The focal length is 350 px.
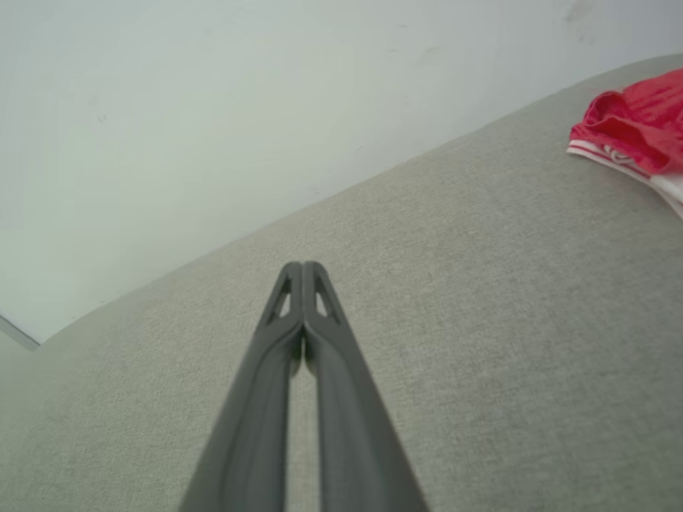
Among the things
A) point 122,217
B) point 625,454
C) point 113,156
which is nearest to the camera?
point 625,454

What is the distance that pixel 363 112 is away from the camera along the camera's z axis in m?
0.593

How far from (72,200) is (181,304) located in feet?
1.627

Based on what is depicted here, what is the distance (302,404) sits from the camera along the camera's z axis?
222mm

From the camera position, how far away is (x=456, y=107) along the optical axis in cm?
59.2

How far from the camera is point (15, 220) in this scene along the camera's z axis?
705 mm

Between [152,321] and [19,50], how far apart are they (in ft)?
1.824

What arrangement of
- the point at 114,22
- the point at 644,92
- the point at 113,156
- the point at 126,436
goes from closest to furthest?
the point at 644,92 → the point at 126,436 → the point at 114,22 → the point at 113,156

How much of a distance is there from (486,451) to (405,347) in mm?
71

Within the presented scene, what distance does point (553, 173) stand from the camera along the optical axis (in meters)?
0.288

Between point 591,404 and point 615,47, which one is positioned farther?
point 615,47

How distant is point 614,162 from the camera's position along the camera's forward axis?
261 millimetres

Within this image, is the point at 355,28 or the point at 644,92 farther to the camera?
the point at 355,28

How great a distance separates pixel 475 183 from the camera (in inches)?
12.77

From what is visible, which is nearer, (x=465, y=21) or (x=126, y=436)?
(x=126, y=436)

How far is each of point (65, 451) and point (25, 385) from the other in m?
0.284

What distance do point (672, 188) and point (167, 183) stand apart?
2.317 ft

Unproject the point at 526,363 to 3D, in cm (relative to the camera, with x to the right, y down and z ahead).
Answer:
(9.4, 5.5, 18.8)

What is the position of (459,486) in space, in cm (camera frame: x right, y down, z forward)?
(5.3, 10.4, 16.2)

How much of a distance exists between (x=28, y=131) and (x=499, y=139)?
811 mm

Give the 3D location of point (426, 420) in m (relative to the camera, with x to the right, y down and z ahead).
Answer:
(0.044, 0.086, 0.187)

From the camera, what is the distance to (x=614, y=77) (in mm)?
387

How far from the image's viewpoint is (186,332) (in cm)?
35.0
